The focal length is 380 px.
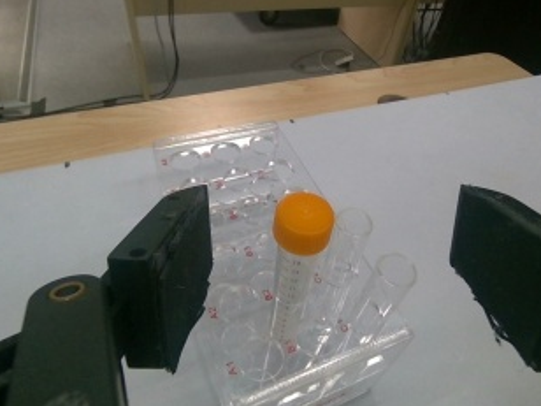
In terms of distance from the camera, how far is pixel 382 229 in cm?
28.7

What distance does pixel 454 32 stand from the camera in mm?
1300

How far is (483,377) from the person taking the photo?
0.702 feet

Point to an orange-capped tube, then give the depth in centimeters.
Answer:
[301, 259], 13.5 centimeters

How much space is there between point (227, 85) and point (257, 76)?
159 mm

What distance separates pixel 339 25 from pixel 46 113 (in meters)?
1.612

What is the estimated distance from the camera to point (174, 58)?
1798 millimetres

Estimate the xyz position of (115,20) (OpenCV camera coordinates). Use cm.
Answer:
(-82.7, -97.7, 208.7)

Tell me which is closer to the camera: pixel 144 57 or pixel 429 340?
pixel 429 340

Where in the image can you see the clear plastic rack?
[273, 345]

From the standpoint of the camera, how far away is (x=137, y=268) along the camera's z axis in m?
0.067

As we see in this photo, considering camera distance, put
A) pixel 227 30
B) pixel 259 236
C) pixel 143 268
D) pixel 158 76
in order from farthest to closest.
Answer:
1. pixel 227 30
2. pixel 158 76
3. pixel 259 236
4. pixel 143 268

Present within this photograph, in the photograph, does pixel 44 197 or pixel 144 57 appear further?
pixel 144 57

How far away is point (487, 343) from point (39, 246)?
0.970ft

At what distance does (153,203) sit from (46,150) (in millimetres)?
138

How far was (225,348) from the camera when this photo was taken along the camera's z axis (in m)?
0.149

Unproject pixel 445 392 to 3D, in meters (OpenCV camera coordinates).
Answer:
(0.099, 0.107, 0.207)

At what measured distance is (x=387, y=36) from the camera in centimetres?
179.3

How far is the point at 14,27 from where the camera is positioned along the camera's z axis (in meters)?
1.944
